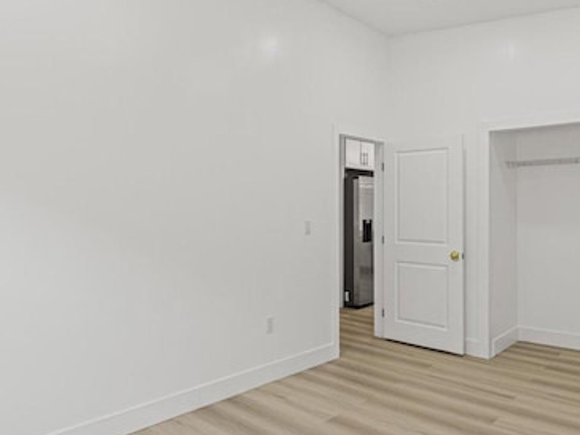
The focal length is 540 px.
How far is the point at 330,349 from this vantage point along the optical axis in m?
4.80

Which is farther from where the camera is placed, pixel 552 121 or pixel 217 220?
pixel 552 121

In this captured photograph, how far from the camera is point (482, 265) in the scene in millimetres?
5005

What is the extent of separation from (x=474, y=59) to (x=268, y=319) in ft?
10.2

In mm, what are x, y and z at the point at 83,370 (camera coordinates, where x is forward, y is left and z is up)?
(2963, 1133, -840)

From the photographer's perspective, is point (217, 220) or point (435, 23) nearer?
point (217, 220)

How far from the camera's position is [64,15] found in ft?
9.43

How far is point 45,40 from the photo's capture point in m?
2.79

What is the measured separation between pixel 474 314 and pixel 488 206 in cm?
101

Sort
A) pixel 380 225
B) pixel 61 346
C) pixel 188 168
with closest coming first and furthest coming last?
1. pixel 61 346
2. pixel 188 168
3. pixel 380 225

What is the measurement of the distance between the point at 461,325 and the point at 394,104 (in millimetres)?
2276

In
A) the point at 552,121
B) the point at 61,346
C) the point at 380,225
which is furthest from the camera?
the point at 380,225

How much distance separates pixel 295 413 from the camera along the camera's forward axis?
11.6 ft

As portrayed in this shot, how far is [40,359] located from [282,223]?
2.05m

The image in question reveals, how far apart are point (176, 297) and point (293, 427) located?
3.56 ft

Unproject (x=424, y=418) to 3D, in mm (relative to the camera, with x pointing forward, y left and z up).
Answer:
(3483, -856, -1279)

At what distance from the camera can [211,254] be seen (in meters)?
3.69

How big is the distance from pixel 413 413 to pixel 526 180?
2.94 m

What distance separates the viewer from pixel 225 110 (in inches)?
149

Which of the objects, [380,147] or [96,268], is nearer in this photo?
[96,268]

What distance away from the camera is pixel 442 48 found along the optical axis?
17.4ft

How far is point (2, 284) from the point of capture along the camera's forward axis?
263 cm

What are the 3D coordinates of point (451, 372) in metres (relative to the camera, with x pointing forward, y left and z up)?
(4.51, -1.33, -1.27)
